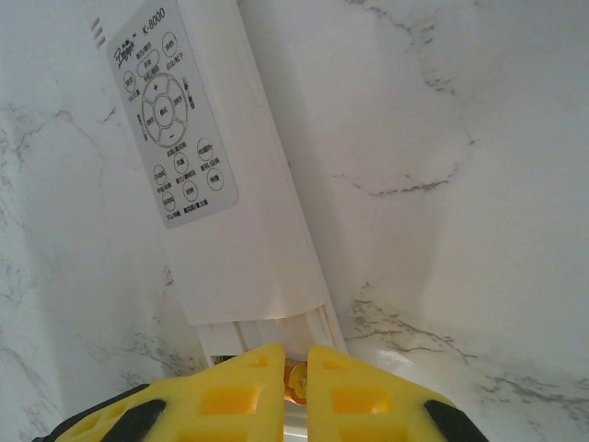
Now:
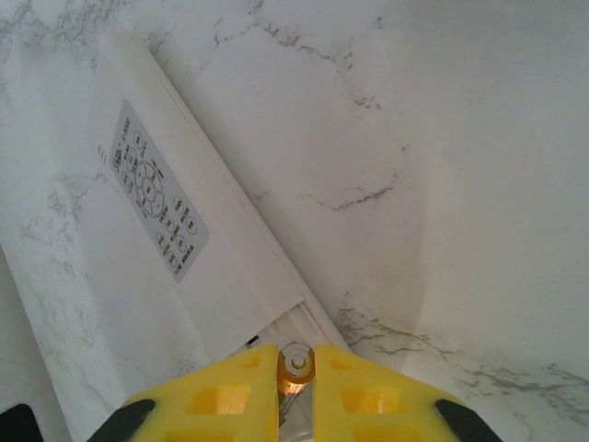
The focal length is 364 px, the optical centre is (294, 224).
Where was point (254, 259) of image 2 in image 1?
[275, 236]
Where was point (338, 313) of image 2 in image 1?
[351, 304]
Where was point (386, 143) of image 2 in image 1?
[453, 133]
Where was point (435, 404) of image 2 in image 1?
on the gripper
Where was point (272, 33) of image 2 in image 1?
out of view
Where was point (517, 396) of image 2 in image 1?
[537, 405]
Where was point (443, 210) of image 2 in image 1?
[502, 213]
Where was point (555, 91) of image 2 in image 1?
out of view
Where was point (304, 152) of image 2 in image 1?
[348, 127]
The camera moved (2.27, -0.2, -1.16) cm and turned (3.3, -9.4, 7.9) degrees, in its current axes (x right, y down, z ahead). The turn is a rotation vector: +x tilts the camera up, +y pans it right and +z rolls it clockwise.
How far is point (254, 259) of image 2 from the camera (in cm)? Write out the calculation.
In image 1: (275, 236)
Lens distortion: small
Corrected for the turn = (275, 236) rotated by (-3.3, 9.4, -7.9) degrees = (338, 256)
Shift in x = 338 - 254 = 84 px
Pixels from centre = 338 - 294 = 44 px
Depth = (focal length * move right - pixels from centre * move ahead) / shift = (364 * 2.27 - 44 * (-1.16)) / 84 = (826.28 - (-51.04)) / 84 = 877.32 / 84 = 10.4 cm
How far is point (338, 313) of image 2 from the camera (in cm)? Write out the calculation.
In image 1: (351, 304)
Lens distortion: small
Corrected for the turn = (351, 304) rotated by (-3.3, 9.4, -7.9) degrees = (428, 317)
Shift in x = 428 - 338 = 90 px
Pixels from centre = 428 - 294 = 134 px
Depth = (focal length * move right - pixels from centre * move ahead) / shift = (364 * 2.27 - 134 * (-1.16)) / 90 = (826.28 - (-155.44)) / 90 = 981.72 / 90 = 10.9 cm
